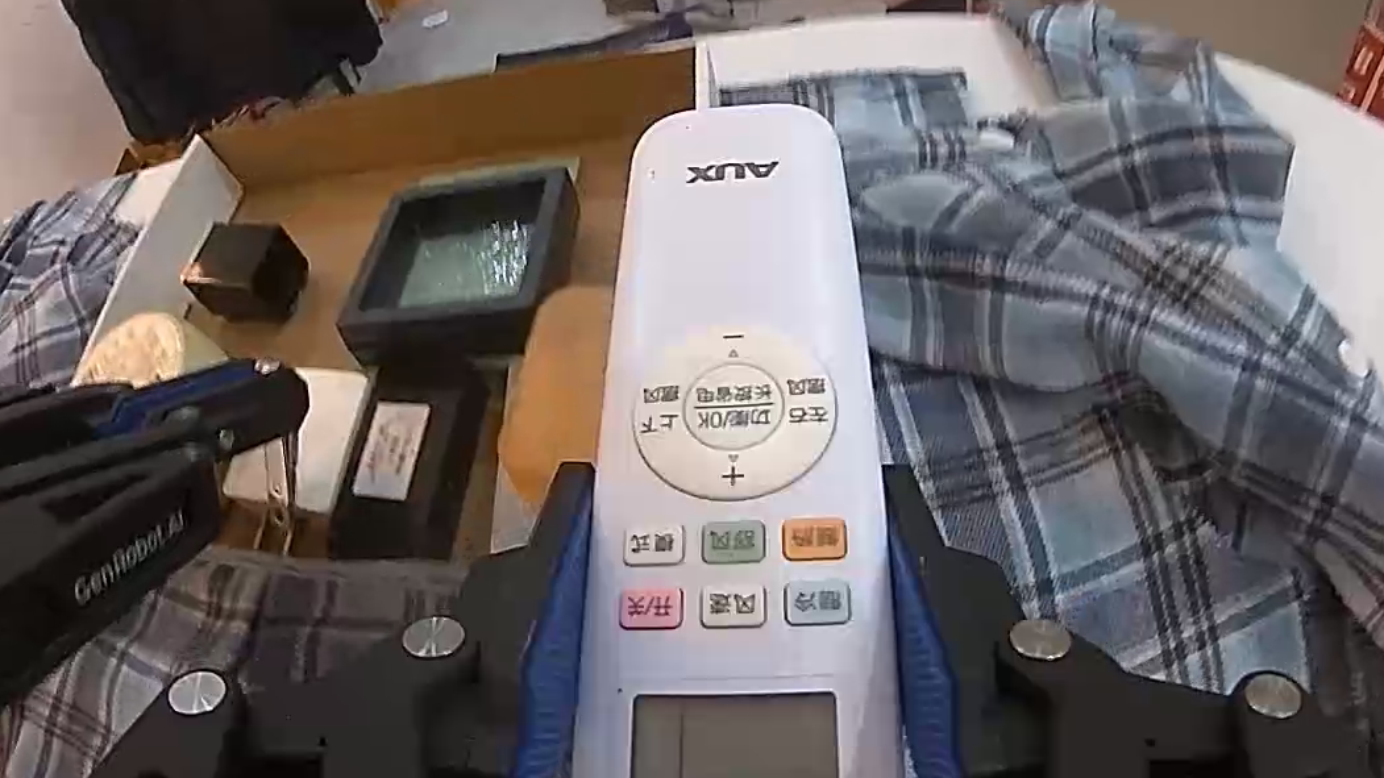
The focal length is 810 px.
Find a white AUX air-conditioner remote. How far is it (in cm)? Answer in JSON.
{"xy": [739, 744], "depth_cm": 8.5}
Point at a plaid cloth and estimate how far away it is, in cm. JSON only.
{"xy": [1119, 399], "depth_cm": 20.0}
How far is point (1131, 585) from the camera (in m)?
0.179
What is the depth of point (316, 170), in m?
0.322
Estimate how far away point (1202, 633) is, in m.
0.164
